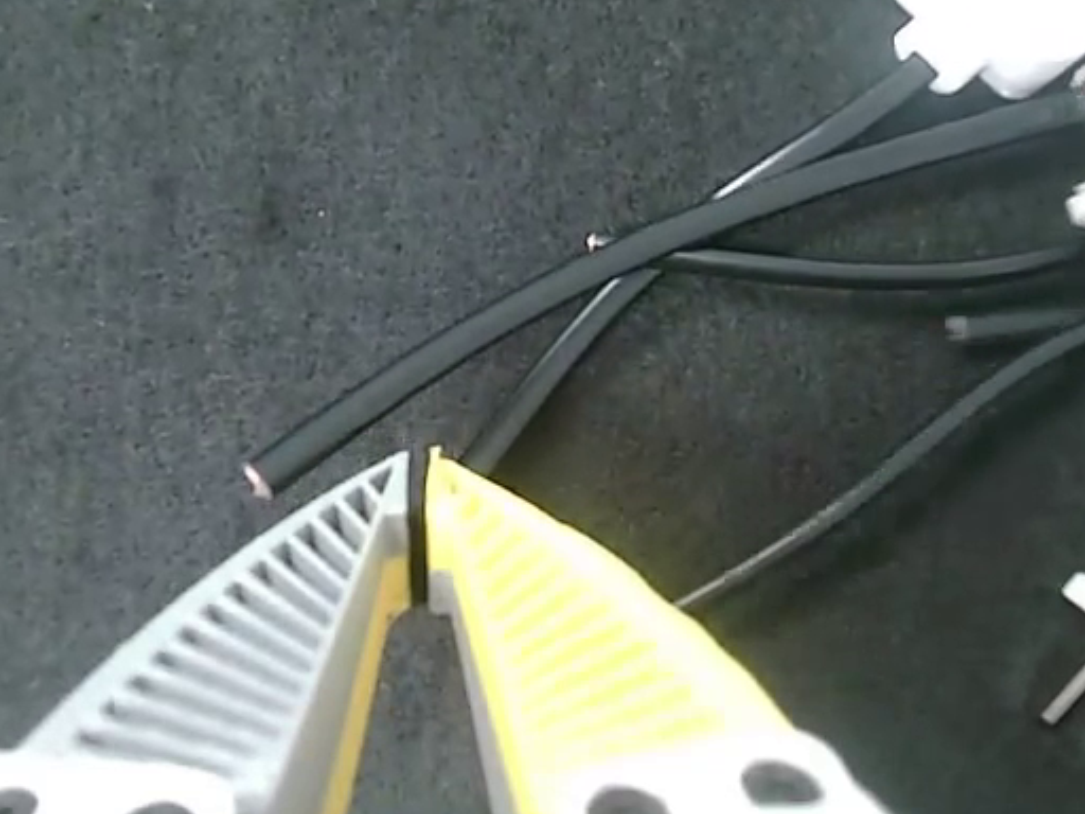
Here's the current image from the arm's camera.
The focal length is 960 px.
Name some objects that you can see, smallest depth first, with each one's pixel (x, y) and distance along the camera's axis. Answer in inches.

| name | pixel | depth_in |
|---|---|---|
| black cable | [327, 431] | 5.2 |
| black cable | [912, 77] | 5.5 |

